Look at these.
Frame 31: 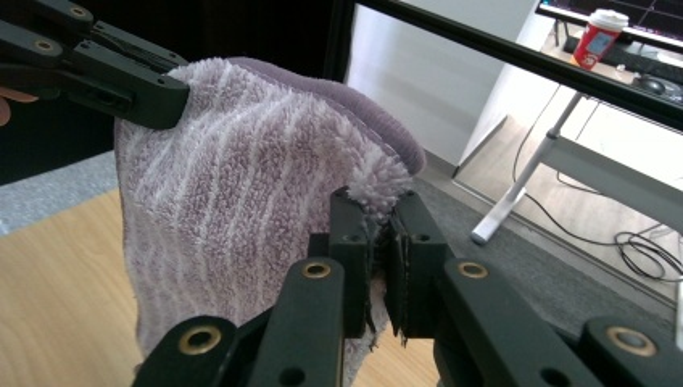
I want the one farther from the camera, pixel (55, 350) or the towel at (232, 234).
pixel (55, 350)
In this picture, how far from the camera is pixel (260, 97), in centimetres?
13 cm
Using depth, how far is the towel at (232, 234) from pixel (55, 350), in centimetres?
38 cm
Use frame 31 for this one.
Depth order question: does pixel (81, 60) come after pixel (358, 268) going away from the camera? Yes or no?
yes
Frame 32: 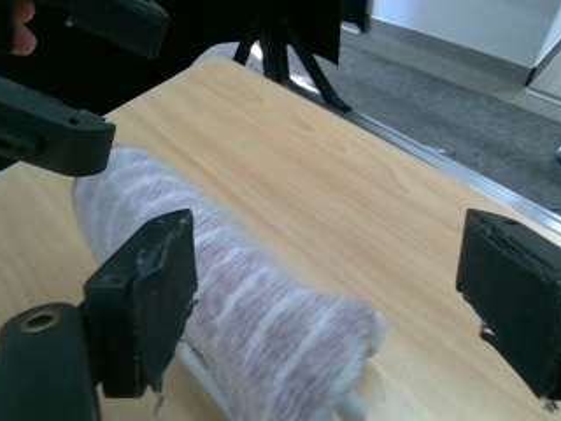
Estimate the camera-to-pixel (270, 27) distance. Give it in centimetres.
144 cm
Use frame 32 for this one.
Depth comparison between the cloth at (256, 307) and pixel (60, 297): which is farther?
pixel (60, 297)
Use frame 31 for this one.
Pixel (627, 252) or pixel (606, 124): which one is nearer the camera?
pixel (627, 252)
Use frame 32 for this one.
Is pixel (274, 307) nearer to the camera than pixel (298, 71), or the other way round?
pixel (274, 307)
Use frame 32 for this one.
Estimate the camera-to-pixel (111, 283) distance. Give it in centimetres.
6 cm
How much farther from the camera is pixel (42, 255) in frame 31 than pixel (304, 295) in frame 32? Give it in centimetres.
32 cm
